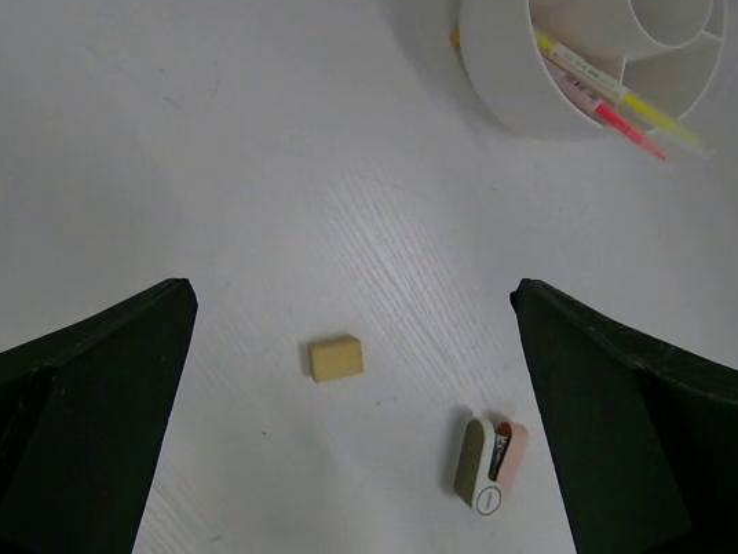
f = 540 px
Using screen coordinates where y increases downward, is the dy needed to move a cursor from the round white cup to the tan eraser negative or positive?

positive

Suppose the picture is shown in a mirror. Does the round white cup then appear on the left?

yes

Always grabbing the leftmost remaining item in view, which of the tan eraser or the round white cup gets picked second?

the round white cup

